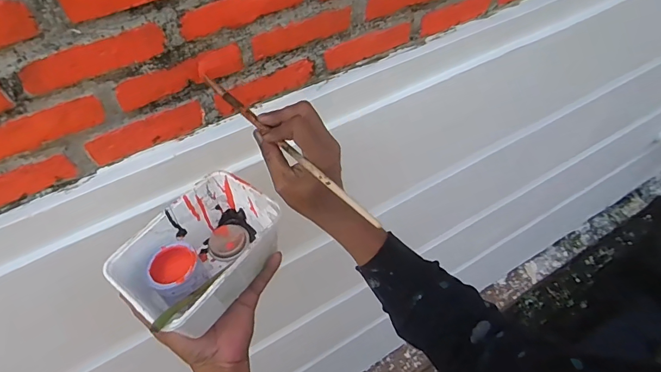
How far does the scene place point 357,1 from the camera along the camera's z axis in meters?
0.595

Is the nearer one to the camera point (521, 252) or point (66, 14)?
point (66, 14)

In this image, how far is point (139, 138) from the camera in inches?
21.25

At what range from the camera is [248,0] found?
50.6 centimetres

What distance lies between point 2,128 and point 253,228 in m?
0.299

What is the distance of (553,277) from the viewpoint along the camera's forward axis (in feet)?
6.038

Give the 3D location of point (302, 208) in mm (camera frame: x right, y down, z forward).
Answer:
(-32, 25, 469)

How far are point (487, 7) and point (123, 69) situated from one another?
0.612 meters

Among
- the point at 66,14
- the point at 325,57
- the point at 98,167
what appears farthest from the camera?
the point at 325,57

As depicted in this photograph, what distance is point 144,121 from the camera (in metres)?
0.530

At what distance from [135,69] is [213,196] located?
175 millimetres

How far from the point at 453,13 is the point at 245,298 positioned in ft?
1.855

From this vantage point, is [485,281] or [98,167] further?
[485,281]

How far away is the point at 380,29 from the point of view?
64.2 cm

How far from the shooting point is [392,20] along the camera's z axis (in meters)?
0.645

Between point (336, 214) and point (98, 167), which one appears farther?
point (98, 167)

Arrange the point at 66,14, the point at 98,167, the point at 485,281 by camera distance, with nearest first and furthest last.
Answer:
the point at 66,14 < the point at 98,167 < the point at 485,281

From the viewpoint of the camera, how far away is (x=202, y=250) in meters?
0.518

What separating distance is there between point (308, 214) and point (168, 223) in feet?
0.531

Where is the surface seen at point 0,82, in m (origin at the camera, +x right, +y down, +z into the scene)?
(-0.340, -0.106, 0.416)

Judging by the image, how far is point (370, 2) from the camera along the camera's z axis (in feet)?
1.991

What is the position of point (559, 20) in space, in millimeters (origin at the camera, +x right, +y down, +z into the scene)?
(455, -328, 840)

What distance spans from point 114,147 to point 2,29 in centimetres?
17.5
